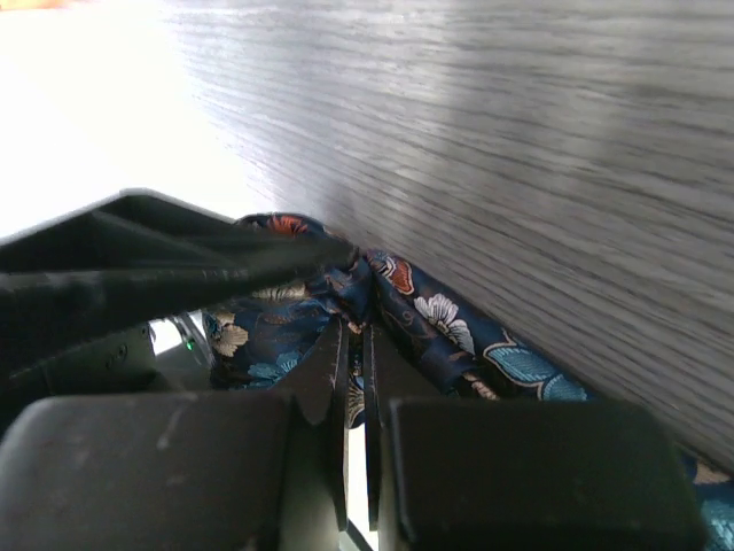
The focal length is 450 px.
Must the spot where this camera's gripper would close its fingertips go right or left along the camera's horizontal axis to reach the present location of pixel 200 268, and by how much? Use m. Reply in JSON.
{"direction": "left", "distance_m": 0.044}

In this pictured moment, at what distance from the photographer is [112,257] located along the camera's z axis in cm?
13.3

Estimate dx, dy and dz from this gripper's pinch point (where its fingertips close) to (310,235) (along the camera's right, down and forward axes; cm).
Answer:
(-1.7, -3.1, 0.2)

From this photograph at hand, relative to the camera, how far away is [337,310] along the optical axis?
0.138 m

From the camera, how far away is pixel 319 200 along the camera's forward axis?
6.40 inches

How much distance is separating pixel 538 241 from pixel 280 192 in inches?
4.84

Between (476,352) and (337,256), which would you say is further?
(337,256)

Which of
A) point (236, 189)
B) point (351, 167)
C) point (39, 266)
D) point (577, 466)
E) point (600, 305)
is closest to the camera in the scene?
point (577, 466)

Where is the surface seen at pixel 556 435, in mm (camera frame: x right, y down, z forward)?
(14, 12, 33)

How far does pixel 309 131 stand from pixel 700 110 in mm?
112

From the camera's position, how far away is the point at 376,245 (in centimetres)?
14.3

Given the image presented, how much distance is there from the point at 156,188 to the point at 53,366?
333 mm

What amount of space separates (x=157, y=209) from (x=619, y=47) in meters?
0.137

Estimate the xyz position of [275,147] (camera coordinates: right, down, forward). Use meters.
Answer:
(-0.036, -0.050, 0.175)

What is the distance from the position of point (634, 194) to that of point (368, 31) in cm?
7.2

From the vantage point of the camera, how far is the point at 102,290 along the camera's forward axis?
3.98 inches

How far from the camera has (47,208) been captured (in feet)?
2.142

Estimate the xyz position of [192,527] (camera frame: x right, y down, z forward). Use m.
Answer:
(-0.012, 0.017, 0.029)

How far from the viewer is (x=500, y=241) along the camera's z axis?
0.100m

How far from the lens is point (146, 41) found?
25.9 centimetres

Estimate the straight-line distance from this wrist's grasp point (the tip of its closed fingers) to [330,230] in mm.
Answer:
39

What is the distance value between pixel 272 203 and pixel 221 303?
0.087 metres

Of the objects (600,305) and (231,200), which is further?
(231,200)

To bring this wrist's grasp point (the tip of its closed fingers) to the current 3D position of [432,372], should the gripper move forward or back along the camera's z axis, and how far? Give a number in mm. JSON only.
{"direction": "back", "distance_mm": 32}

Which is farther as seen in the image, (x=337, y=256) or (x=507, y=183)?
(x=337, y=256)

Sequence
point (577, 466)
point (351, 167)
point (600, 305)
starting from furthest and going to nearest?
point (351, 167) > point (600, 305) > point (577, 466)

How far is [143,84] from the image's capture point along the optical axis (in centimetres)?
30.1
